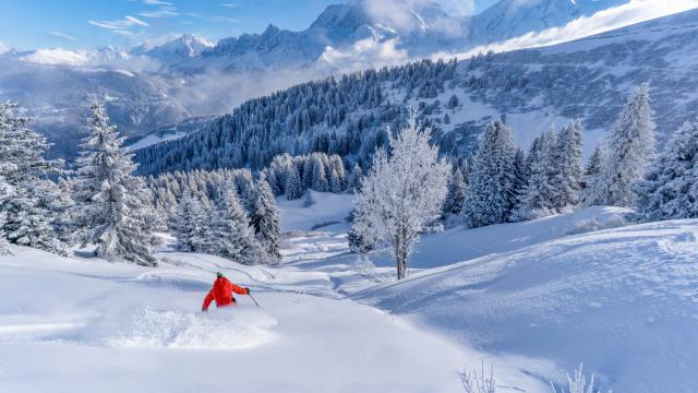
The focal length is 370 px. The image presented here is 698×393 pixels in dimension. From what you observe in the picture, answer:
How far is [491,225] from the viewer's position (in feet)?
119

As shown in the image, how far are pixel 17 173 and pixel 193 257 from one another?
13.2 metres

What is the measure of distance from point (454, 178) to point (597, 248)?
2008 inches

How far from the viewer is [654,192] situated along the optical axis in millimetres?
19406

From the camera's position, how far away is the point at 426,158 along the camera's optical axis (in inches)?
700

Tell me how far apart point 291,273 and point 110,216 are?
15.4m

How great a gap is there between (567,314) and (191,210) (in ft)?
123

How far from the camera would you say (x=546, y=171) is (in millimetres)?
37438

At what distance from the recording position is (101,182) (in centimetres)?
2098

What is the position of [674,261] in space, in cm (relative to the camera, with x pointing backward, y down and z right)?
(-748, 133, 667)

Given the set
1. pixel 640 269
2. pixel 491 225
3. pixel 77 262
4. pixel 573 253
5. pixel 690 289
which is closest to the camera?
pixel 690 289

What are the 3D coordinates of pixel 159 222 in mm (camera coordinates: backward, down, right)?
(-25062, 1758, -12981)

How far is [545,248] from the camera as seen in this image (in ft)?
36.9

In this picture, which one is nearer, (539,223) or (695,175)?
(695,175)

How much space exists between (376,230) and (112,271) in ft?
40.3

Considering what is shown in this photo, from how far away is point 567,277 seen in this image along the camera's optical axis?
8672 mm

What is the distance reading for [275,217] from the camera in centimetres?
4347

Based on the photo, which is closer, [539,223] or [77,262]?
[77,262]

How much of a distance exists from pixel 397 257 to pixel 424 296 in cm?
756

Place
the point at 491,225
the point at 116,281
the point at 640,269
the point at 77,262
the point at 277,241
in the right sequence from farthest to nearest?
the point at 277,241 > the point at 491,225 > the point at 77,262 > the point at 116,281 > the point at 640,269

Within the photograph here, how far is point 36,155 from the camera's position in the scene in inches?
794

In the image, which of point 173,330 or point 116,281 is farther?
point 116,281

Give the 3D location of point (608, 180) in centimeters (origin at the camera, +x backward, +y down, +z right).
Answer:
(-3338, -144, 2366)
